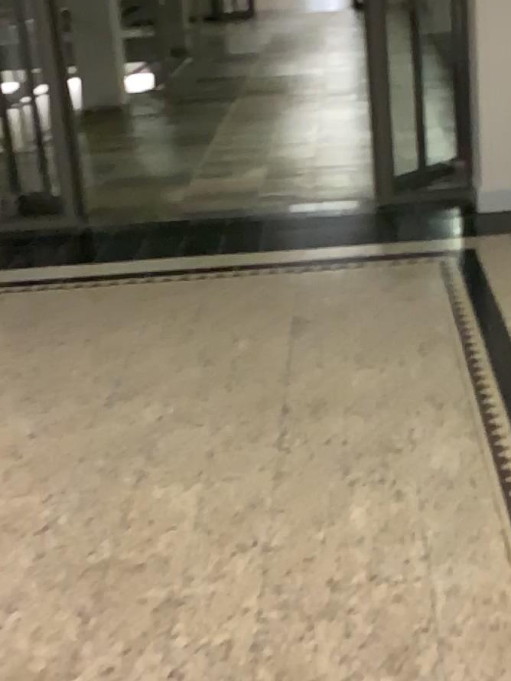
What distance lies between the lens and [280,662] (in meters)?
2.66

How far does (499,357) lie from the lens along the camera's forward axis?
4.21 meters

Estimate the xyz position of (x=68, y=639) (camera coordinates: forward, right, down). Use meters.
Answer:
(2.83, -0.42, 0.67)

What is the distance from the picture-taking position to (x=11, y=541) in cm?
329

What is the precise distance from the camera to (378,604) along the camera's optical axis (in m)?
2.82

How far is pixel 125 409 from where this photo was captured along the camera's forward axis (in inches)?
161

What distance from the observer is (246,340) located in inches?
181

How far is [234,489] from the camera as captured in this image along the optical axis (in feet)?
11.3

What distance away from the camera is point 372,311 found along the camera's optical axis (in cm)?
480

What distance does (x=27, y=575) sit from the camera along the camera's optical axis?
311 cm
